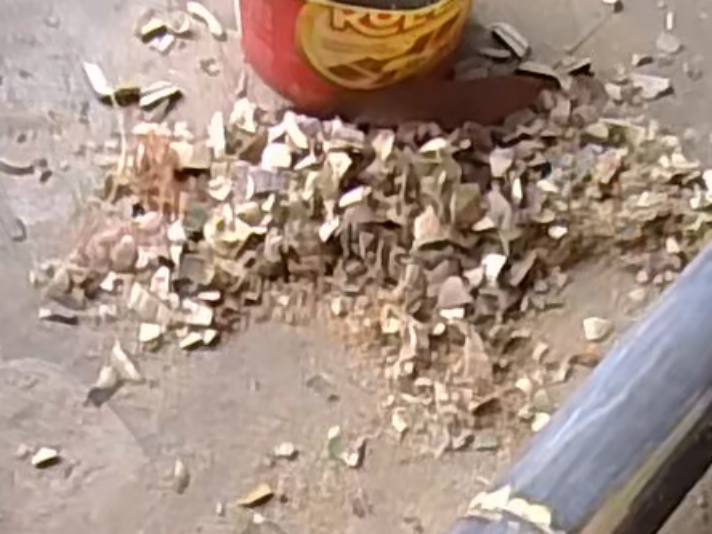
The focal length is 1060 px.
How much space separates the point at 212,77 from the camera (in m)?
0.640

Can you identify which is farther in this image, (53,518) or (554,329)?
(554,329)

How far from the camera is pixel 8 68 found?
0.635 m

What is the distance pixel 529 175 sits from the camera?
1.952 ft

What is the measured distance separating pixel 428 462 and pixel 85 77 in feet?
1.000

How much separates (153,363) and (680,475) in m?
0.272

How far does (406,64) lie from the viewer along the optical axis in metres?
0.600

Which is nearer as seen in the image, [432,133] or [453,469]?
[453,469]

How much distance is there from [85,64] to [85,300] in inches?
6.06

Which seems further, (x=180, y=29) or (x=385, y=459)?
(x=180, y=29)

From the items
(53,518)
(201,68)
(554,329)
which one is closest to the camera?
(53,518)

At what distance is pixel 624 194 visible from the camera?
0.596 m

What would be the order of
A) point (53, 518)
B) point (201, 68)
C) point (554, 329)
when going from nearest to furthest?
point (53, 518), point (554, 329), point (201, 68)

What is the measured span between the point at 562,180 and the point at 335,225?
13.4cm

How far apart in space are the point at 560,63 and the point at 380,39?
5.65 inches

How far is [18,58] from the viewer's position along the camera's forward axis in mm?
638

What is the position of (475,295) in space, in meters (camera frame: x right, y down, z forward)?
(0.065, 0.015, 0.570)

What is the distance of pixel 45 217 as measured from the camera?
59.5 centimetres

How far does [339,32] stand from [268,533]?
0.861ft

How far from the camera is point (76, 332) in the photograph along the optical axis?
1.861 ft

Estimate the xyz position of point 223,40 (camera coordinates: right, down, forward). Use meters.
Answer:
(-0.082, -0.140, 0.650)

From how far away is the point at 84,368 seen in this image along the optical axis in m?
0.562

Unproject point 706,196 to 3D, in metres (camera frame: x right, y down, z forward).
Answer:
(0.203, -0.041, 0.604)
